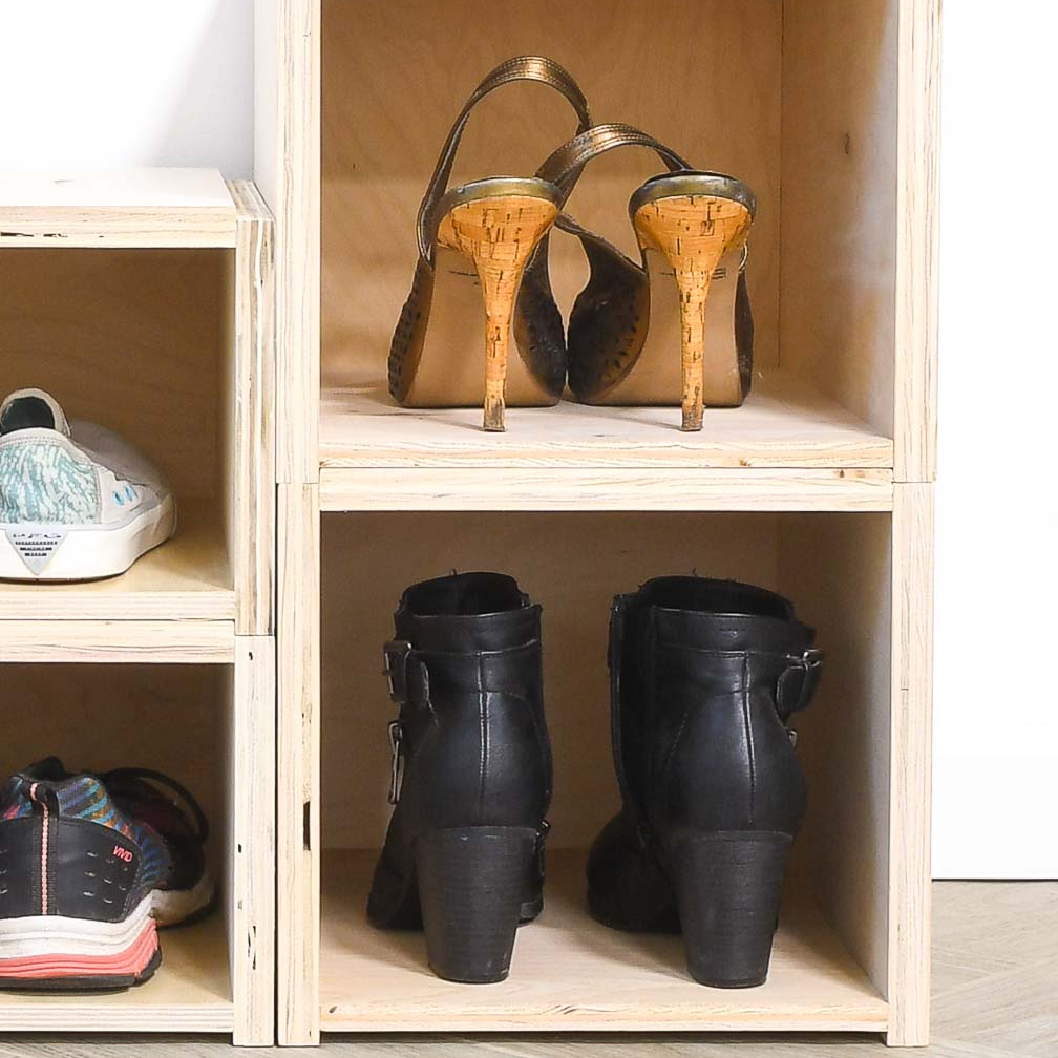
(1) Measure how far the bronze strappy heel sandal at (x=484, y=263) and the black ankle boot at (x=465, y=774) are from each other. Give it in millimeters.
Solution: about 233 millimeters
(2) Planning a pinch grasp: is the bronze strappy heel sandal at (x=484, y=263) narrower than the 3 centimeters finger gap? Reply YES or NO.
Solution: NO
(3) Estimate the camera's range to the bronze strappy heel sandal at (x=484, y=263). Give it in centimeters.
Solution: about 141.2 centimeters
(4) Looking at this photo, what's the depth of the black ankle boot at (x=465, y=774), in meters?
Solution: about 1.402 meters
